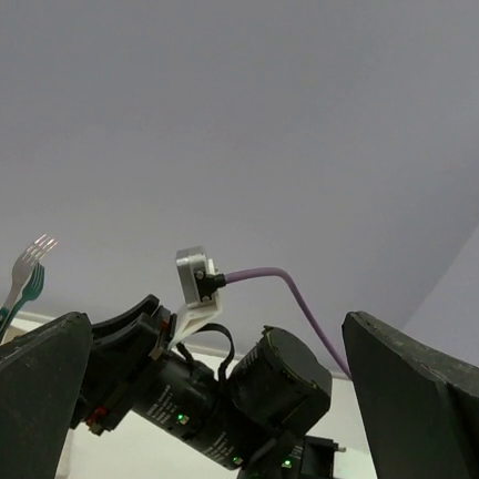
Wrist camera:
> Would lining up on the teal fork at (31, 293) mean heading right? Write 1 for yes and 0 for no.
0
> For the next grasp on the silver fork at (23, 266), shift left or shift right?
Left
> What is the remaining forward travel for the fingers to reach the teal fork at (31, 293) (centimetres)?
21.7 centimetres
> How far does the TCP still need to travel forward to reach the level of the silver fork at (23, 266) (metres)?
0.232 metres
